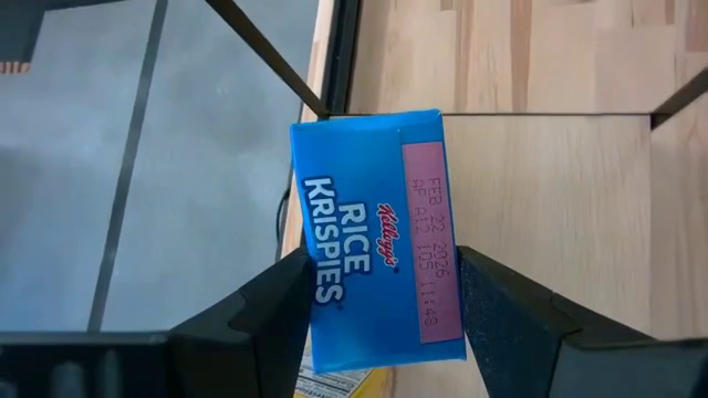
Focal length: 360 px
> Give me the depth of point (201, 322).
0.06m
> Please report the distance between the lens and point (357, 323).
0.10m
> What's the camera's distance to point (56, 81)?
1.79m
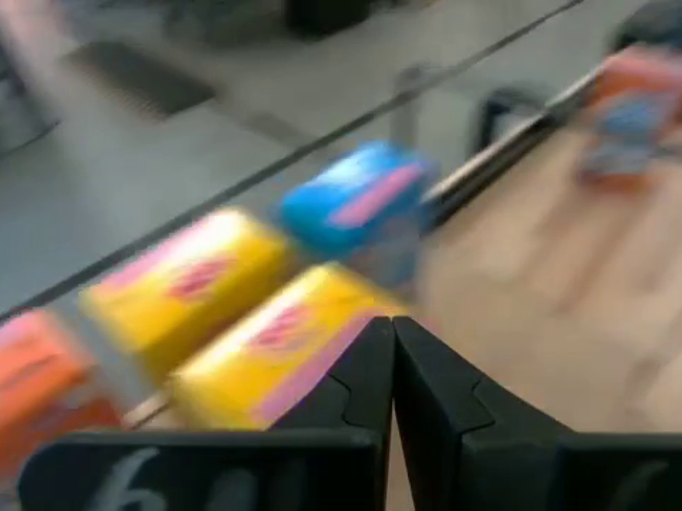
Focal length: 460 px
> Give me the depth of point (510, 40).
3.04m
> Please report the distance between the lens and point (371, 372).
0.07m
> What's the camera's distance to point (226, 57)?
3.12m
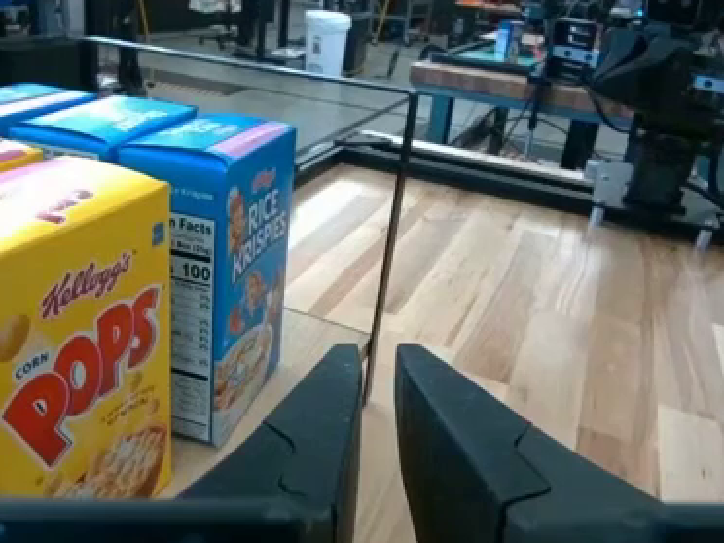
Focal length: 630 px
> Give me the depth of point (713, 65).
0.50m
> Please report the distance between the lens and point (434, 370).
0.09m
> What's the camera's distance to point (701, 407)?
0.41m
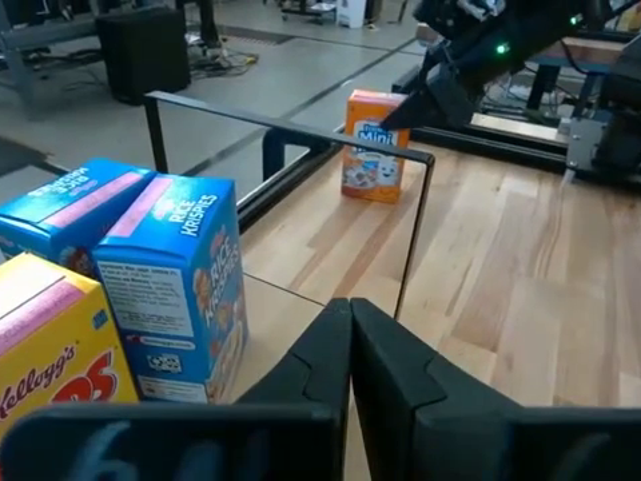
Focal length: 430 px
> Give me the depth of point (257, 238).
0.47m
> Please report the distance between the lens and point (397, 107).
0.46m
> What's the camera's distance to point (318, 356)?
0.07m
